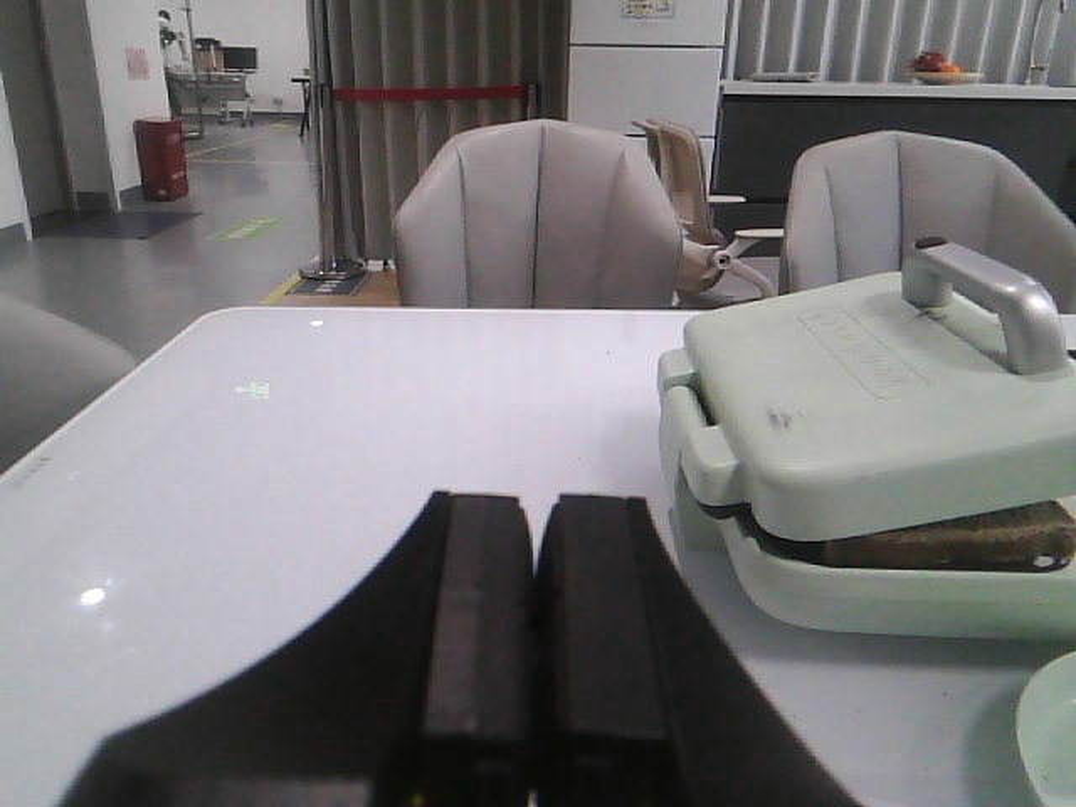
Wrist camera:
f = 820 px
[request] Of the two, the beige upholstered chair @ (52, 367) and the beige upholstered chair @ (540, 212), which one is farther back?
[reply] beige upholstered chair @ (540, 212)
